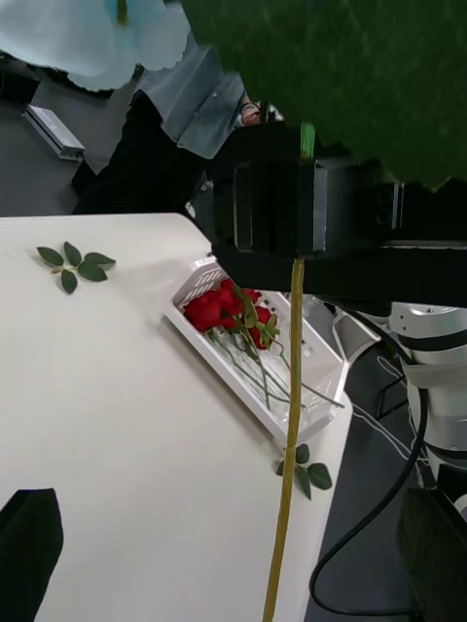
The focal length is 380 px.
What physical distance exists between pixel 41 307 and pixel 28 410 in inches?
6.54

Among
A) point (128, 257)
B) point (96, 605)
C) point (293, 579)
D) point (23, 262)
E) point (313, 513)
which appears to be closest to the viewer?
point (96, 605)

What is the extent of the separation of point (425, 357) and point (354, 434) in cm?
256.8

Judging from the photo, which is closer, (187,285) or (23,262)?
(23,262)

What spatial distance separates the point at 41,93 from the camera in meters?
2.776

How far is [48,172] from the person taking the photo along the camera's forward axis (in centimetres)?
217.5

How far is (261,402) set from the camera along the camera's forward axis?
26.69 inches

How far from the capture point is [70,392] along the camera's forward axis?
1.581ft

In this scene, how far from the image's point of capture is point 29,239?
61.3 cm

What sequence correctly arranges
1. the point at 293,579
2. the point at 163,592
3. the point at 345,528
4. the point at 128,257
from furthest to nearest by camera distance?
the point at 345,528
the point at 128,257
the point at 293,579
the point at 163,592

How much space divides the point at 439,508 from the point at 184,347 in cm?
62.3

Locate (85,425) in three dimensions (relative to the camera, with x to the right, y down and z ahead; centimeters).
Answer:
(-17.9, 14.0, 46.5)

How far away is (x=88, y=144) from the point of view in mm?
2731

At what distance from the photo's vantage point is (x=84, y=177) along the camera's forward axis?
2.217 metres

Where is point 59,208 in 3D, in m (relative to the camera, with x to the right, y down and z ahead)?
(-0.916, -0.551, 2.028)

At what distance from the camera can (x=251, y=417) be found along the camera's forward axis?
2.272 feet

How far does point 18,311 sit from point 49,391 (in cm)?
12.5

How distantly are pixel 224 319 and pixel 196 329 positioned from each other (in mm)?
67

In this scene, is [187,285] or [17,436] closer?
[17,436]

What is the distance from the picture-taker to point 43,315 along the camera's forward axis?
533 mm

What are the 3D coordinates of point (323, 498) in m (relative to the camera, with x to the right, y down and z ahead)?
(0.165, 0.335, 0.679)

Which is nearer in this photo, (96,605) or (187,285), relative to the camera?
(96,605)

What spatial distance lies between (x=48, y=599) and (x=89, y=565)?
0.044 meters
